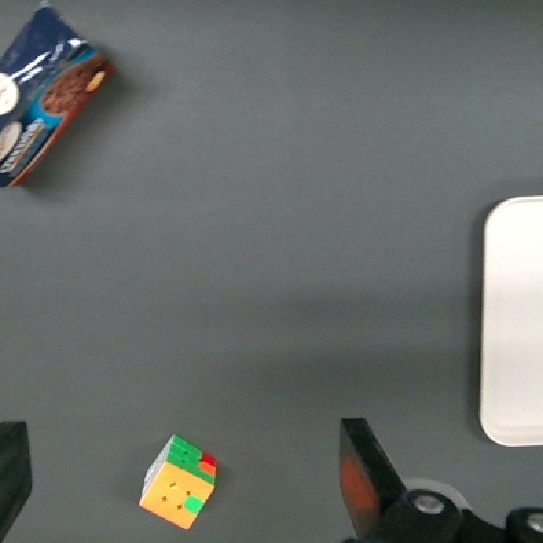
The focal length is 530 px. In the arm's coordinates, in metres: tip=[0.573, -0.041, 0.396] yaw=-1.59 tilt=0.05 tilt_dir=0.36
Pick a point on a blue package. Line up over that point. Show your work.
Blue package: at (48, 72)
Where the gripper would land: (212, 256)
Gap right in the image: about -0.122 m
Gap up in the image: about 0.163 m
Image right, in the arm's axes = (cos(yaw), sin(yaw)) = (cos(-1.59), sin(-1.59)) = (-0.019, -1.000)
Image up, in the arm's axes = (-sin(yaw), cos(yaw)) = (1.000, -0.019)
Move = gap right * image right + gap up * image up = -0.122 * (-0.019, -1.000) + 0.163 * (1.000, -0.019) = (0.165, 0.119) m
Target = tip + move = (0.573, -0.041) + (0.165, 0.119) = (0.738, 0.078) m
Distance to move = sqrt(0.165^2 + 0.119^2) = 0.203 m
Already lined up (within 0.02 m)? 0.203 >= 0.02, so no
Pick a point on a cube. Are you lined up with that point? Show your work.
Cube: at (180, 477)
Where the gripper would land: (212, 256)
Gap right in the image: about -0.033 m
Gap up in the image: about -0.207 m
Image right, in the arm's axes = (cos(yaw), sin(yaw)) = (cos(-1.59), sin(-1.59)) = (-0.019, -1.000)
Image up, in the arm's axes = (-sin(yaw), cos(yaw)) = (1.000, -0.019)
Move = gap right * image right + gap up * image up = -0.033 * (-0.019, -1.000) + (-0.207) * (1.000, -0.019) = (-0.206, 0.037) m
Target = tip + move = (0.573, -0.041) + (-0.206, 0.037) = (0.367, -0.004) m
Distance to move = sqrt((-0.206)^2 + 0.037^2) = 0.209 m
Lined up (within 0.02 m)? 0.209 >= 0.02, so no
